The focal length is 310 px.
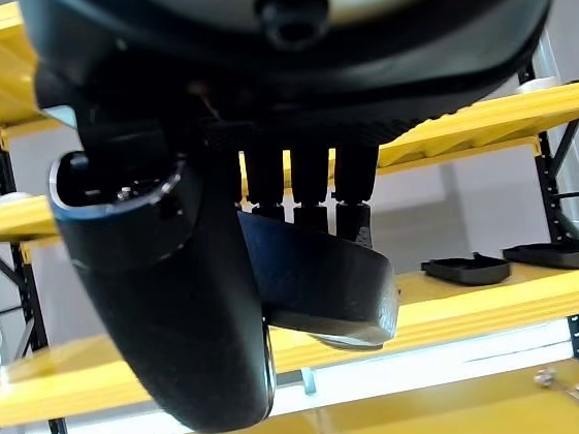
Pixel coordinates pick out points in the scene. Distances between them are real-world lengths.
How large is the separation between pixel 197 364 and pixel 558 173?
1.206 meters

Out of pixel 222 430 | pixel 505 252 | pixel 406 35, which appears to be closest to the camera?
pixel 406 35

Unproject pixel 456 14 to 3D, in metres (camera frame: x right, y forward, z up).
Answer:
(0.022, 0.043, 0.027)

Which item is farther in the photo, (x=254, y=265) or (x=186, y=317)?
(x=254, y=265)

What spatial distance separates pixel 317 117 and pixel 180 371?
0.221 ft

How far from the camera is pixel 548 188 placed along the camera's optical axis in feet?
3.052

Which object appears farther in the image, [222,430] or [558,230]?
[558,230]

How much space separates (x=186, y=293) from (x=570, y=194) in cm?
123.3

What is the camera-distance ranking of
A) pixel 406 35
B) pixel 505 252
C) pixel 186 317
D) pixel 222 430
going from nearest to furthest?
pixel 406 35, pixel 186 317, pixel 222 430, pixel 505 252

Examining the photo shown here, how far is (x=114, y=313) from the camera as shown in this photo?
64 mm

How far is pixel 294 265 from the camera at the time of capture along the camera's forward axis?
9.9cm

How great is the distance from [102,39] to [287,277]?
7.4 centimetres

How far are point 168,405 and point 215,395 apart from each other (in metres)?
0.014

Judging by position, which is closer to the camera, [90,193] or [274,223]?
[90,193]

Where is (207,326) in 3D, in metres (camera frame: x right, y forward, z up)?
(-0.019, 0.070, -0.025)

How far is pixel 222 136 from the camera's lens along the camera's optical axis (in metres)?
0.068

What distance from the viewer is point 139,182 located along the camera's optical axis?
0.195ft

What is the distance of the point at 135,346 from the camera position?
0.228ft

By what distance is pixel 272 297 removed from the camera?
9.4 cm

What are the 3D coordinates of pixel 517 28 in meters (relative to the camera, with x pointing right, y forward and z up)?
(0.033, 0.047, 0.027)

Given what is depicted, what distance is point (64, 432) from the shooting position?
882 mm

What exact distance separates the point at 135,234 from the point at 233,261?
0.081ft

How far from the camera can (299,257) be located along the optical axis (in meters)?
0.100
